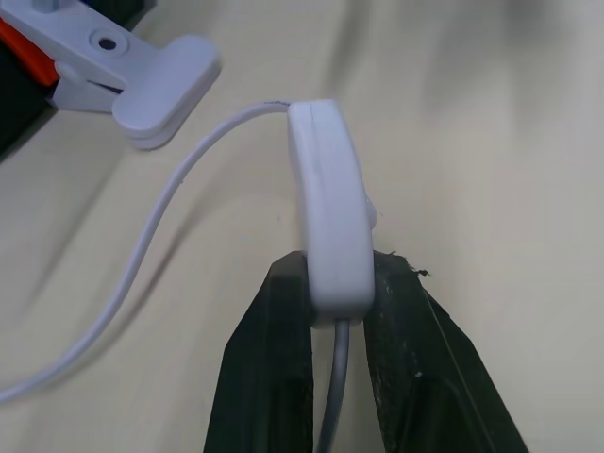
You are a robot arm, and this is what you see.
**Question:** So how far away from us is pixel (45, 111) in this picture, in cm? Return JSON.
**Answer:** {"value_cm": 23}

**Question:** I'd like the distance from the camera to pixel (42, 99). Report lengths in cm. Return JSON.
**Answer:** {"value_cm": 22}

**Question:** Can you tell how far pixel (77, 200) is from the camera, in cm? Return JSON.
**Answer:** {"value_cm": 18}

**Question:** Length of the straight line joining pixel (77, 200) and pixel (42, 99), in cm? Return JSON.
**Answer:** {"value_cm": 8}

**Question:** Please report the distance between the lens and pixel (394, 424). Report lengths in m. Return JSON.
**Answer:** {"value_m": 0.07}

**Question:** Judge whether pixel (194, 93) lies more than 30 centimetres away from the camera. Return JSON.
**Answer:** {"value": false}

